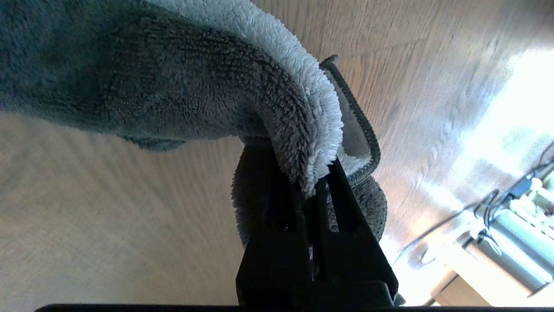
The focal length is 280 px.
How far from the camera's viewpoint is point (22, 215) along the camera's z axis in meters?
0.166

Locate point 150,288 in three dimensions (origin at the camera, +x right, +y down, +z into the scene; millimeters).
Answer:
(-125, 127, 276)

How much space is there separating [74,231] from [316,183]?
18.1 centimetres

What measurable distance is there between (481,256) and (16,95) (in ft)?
5.322

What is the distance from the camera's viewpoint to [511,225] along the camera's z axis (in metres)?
1.227

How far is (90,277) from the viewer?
0.224 m

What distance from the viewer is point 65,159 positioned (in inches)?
6.29

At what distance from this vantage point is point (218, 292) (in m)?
0.360

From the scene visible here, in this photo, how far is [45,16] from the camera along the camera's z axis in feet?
0.348

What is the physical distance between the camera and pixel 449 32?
11.28 inches

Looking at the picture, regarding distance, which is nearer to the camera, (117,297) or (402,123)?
(117,297)

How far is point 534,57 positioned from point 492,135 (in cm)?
18.0

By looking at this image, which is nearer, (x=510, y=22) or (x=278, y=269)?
(x=278, y=269)

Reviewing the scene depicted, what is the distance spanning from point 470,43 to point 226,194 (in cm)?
32.2

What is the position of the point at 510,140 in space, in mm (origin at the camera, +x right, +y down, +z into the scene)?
(562, -48, 671)

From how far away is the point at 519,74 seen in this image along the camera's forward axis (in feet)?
1.483

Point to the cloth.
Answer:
[277, 108]

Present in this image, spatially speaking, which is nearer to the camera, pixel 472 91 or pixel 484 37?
pixel 484 37
